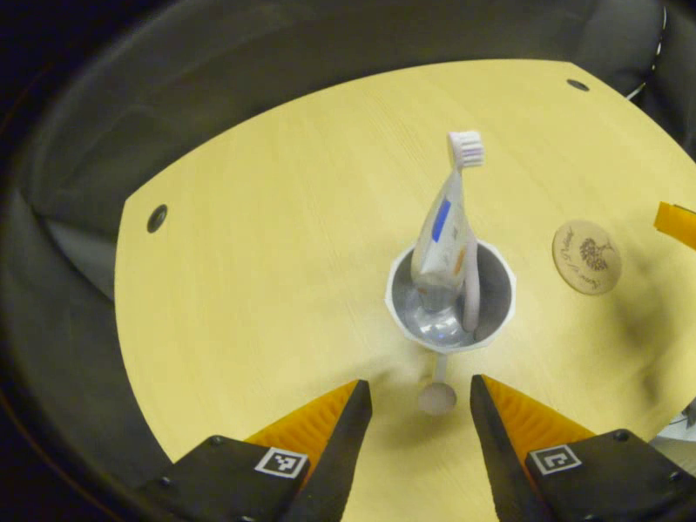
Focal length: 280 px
### Judging by depth only, is the point at <516, 362> nearer to the viewer than the yellow desktop at <253, 317>? (yes/no)
Yes.

### Can you measure the point at <299, 445> to the yellow desktop at <253, 317> in centimeters? A rough figure will do. Answer in a sentence.
The estimated distance from the yellow desktop at <253, 317> to the point at <299, 445> is 23 cm.

### From where this photo was taken, how far away is the round coaster at <586, 256> in centimeters? A rough figure will do. Answer in a sentence.
Along the camera's viewing axis, the round coaster at <586, 256> is 22 cm out.

### For the log: distance between the round coaster at <586, 256> and the point at <516, 362> in centimeters? A rough figure will do. Answer in a sentence.
In the real scene, the round coaster at <586, 256> and the point at <516, 362> are separated by 16 cm, point to point.

### Report the depth value at the point at <510, 462>. [centimeters] A rough figure will do. Answer in a sentence.
From where the picture was taken, the point at <510, 462> is about 6 cm away.

### Checking: how far is the point at <655, 267> from the point at <252, 225> in centimeters? A rough figure will do. Answer in a sentence.
The segment joining the point at <655, 267> and the point at <252, 225> has a length of 55 cm.

### From the viewpoint of this shot, is the point at <299, 445> under 6 cm away? (yes/no)
No.

### Check: the point at <265, 267> nearer than 60 cm to camera? (yes/no)
Yes.

